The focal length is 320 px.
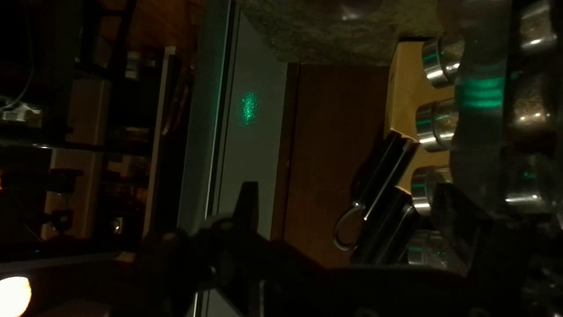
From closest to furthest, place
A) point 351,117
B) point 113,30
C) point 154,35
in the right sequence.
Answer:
point 351,117, point 113,30, point 154,35

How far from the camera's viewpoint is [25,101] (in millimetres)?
1321

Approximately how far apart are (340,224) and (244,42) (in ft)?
1.182

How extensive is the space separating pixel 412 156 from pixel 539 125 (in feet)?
0.557

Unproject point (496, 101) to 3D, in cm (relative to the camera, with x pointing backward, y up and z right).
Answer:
(-22.4, 4.0, 14.7)

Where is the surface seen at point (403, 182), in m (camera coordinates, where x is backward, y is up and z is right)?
(-0.381, -0.027, 0.142)

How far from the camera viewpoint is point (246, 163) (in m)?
0.563

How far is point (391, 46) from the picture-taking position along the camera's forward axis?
423 millimetres

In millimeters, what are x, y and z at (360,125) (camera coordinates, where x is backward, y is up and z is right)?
(-504, 53, 120)

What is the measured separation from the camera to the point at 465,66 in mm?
246

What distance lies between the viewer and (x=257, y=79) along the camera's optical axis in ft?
1.852

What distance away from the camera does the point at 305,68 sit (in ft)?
1.733

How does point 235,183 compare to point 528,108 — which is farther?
point 235,183

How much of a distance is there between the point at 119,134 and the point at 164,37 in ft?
3.779

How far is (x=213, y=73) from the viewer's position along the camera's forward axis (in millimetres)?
596

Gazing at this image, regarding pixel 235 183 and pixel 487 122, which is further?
pixel 235 183

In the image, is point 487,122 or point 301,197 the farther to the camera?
point 301,197

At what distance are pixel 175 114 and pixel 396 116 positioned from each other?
211.7cm

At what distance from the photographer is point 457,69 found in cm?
25.9

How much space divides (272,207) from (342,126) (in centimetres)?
17.2

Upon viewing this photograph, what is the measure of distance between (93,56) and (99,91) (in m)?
1.399

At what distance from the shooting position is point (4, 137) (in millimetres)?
1376

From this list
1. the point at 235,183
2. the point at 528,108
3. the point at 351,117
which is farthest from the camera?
the point at 235,183
